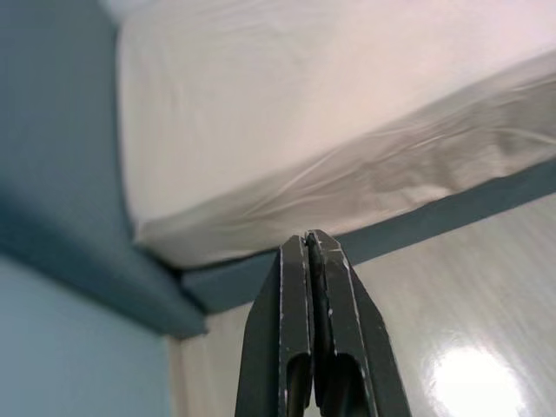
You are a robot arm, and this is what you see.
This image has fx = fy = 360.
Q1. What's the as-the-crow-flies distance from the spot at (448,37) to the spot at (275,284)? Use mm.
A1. 678 millimetres

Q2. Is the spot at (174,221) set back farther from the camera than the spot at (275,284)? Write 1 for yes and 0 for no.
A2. 1

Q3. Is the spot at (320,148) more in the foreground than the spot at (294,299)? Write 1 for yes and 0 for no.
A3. 0

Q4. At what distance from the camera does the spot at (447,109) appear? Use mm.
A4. 545 millimetres

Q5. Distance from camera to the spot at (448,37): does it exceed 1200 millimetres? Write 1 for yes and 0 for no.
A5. 0

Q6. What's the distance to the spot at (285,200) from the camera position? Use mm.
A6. 604 millimetres

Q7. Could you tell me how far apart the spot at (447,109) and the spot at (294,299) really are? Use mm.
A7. 560 millimetres

